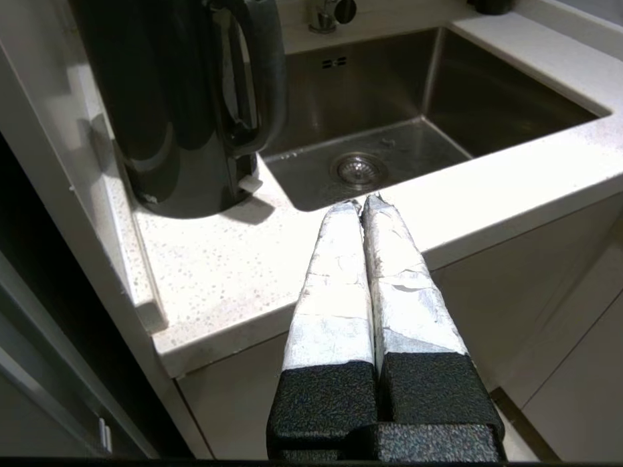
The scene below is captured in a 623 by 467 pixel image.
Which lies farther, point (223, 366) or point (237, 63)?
point (223, 366)

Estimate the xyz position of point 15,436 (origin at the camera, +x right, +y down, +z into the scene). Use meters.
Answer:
(-0.151, 0.103, 0.222)

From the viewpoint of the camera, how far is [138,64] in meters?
0.34

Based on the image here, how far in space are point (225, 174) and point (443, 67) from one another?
669mm

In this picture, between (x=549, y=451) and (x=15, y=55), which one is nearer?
(x=15, y=55)

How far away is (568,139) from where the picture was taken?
0.57 metres

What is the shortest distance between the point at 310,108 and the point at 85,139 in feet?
1.80

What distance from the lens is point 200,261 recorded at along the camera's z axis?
41.5 cm

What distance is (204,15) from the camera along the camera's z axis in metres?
0.33

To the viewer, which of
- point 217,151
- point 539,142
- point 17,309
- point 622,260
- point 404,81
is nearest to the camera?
point 17,309

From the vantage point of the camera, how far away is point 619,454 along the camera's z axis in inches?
32.95

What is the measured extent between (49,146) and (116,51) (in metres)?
0.15

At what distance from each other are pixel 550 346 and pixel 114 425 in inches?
34.17

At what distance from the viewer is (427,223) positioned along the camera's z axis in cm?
45.7

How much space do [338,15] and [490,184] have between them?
434 millimetres

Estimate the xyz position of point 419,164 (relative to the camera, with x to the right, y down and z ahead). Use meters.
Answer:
(0.224, -0.141, 0.897)

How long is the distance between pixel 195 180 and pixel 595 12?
2.633 ft

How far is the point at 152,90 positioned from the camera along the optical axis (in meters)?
0.36

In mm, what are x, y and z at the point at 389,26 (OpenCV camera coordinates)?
(153, -404, 849)

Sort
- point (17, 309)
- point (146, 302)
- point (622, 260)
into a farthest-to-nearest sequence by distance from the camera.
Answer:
point (622, 260) → point (146, 302) → point (17, 309)

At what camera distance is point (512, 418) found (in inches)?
45.04

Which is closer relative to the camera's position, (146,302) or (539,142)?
(146,302)

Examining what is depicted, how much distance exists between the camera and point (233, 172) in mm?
437
